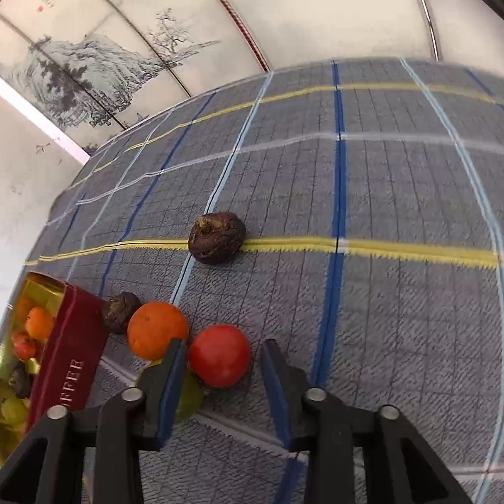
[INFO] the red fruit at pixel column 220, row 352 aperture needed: 0.029 metres
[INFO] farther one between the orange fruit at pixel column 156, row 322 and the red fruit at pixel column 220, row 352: the orange fruit
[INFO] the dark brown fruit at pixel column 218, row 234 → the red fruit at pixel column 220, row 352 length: 0.074 metres
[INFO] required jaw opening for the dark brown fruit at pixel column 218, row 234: 0.037 metres
